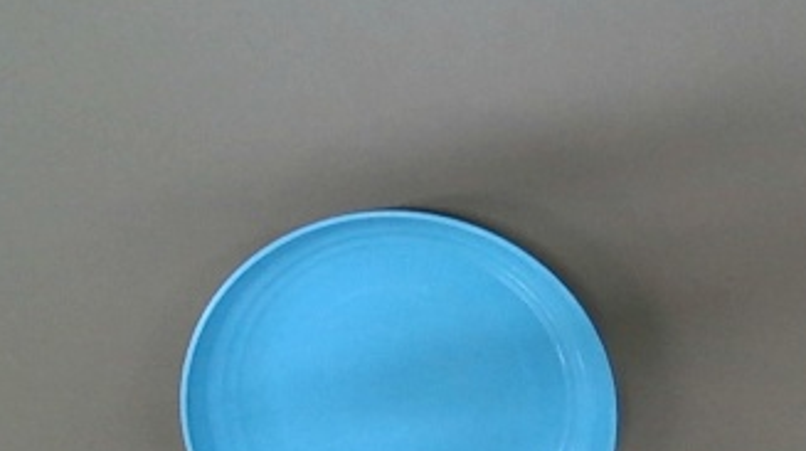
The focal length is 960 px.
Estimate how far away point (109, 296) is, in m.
0.437
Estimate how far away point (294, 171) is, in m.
0.418
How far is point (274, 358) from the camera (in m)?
0.442
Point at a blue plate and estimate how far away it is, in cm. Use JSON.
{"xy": [403, 417], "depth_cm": 45.1}
